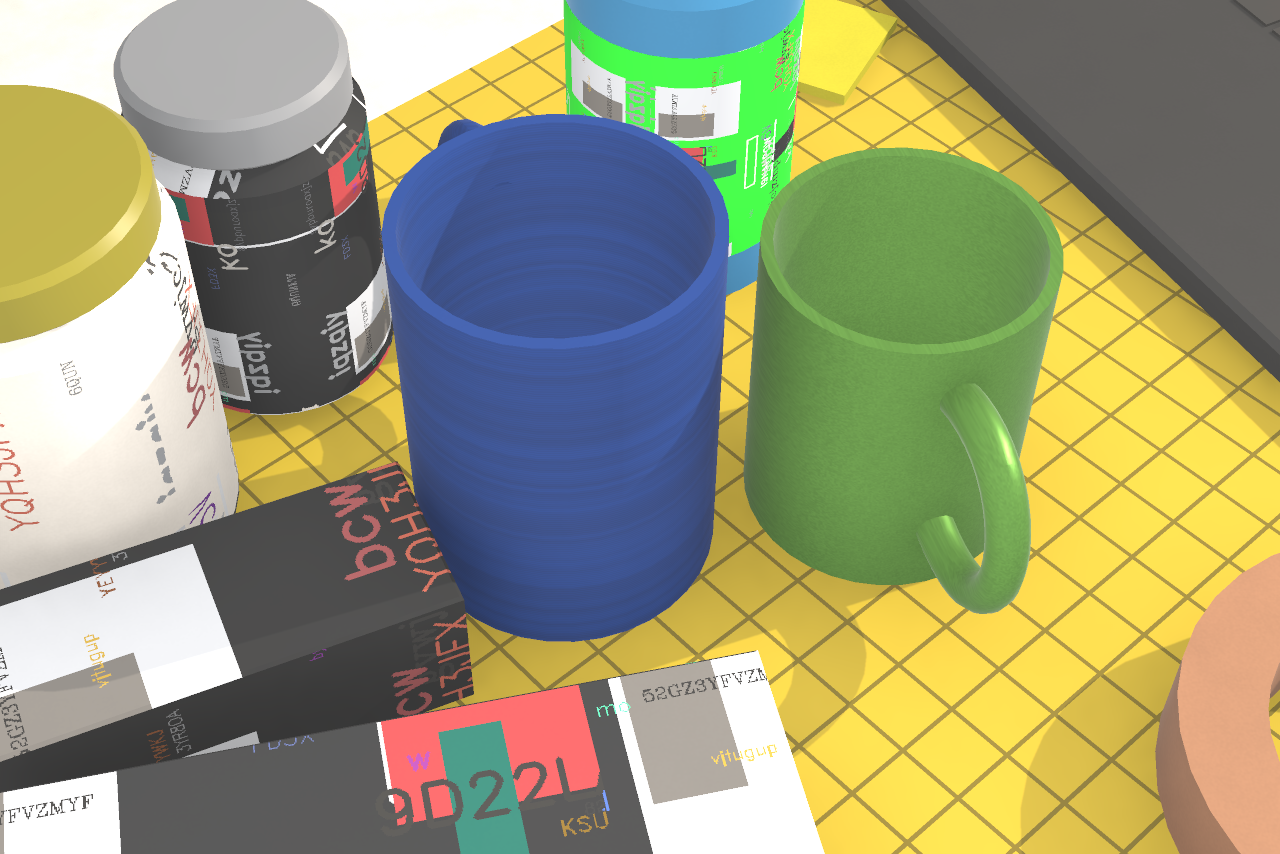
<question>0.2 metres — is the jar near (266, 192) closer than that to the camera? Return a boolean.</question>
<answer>false</answer>
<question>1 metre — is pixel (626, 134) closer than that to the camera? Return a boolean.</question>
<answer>true</answer>
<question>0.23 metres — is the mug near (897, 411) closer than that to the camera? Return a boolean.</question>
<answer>false</answer>
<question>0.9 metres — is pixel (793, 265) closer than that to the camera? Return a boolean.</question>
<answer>true</answer>
